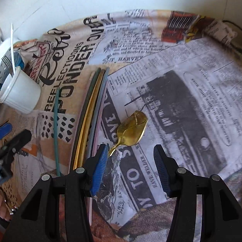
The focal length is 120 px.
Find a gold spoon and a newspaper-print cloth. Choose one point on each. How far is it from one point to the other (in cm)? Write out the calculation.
Gold spoon: at (133, 130), depth ≈ 14.8 cm
Newspaper-print cloth: at (191, 87), depth ≈ 15.9 cm
Offset across the image ≈ 10.7 cm
Depth offset = 15.9 − 14.8 = 1.1 cm
Distance = √(offset across the image² + depth offset²) = √(10.7² + 1.1²) = 10.8 cm
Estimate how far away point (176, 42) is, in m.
0.199
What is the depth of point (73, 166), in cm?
15.0
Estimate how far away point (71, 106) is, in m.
0.190
